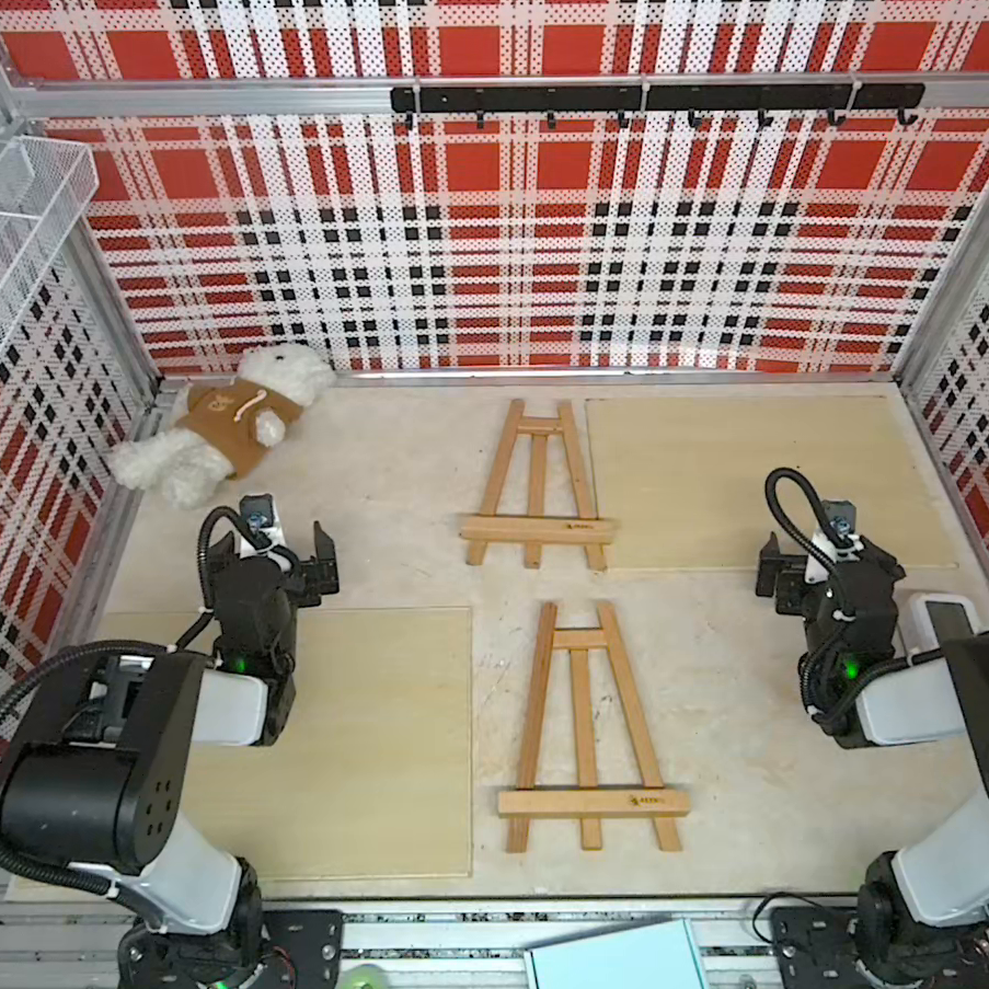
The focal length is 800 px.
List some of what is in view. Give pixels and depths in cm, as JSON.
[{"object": "black hook rail", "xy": [693, 98], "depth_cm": 90.1}, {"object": "green tape roll", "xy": [370, 975], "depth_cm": 74.1}]
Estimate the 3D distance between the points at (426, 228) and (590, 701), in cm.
64.8
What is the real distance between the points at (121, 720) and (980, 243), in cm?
112.6
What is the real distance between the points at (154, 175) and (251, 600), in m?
0.602
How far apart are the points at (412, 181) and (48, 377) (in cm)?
52.8
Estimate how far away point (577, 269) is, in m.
1.148
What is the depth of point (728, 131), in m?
0.977
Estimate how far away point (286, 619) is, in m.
0.762
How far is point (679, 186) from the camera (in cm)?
104.1
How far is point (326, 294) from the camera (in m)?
1.182
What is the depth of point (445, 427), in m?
1.161
